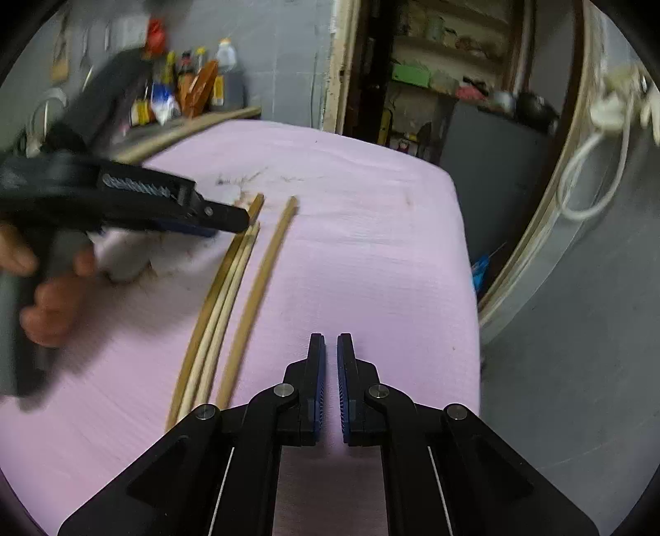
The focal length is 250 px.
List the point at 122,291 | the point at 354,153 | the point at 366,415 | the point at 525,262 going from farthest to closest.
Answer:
1. the point at 525,262
2. the point at 354,153
3. the point at 122,291
4. the point at 366,415

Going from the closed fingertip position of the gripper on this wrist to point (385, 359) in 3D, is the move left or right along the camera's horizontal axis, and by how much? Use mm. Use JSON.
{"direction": "right", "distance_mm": 30}

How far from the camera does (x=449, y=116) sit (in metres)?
0.781

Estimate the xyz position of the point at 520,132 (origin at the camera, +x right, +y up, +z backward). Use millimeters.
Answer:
(766, 567, -664)

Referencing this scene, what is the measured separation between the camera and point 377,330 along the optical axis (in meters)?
0.140

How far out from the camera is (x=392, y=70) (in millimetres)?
1216

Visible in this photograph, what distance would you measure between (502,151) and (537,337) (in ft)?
2.346

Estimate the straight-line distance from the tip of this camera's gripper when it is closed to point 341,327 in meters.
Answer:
0.016

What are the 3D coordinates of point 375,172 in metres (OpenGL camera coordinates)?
(0.063, 0.134, -0.308)

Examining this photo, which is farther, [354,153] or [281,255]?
[354,153]

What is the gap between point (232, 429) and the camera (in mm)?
63

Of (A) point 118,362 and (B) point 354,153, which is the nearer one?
(A) point 118,362

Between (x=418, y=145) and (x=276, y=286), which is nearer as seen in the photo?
(x=276, y=286)

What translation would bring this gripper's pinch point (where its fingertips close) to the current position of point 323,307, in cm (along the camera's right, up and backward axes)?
(-0.3, 1.7, -2.0)

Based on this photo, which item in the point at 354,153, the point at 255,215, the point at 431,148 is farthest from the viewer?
the point at 431,148

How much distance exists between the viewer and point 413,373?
0.123 m

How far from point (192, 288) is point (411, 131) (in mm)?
1919

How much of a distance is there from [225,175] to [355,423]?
0.967ft

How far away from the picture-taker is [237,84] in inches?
21.97

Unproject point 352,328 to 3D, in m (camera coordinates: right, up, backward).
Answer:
(0.014, -0.030, -0.141)

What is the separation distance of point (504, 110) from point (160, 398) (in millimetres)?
1239

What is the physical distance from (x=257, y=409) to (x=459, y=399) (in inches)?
4.27

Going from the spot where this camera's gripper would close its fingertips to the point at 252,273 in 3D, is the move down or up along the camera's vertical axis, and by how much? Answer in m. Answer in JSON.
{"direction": "up", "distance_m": 0.038}

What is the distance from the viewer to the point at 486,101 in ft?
2.703

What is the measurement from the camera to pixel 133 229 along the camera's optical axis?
0.162m

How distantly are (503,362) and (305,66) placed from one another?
118.0 cm

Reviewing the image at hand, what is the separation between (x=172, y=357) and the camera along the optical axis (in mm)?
119
